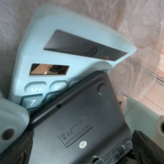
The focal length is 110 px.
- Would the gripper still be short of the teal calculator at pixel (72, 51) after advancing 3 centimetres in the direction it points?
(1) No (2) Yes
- (1)
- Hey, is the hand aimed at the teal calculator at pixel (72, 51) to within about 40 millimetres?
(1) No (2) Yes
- (1)
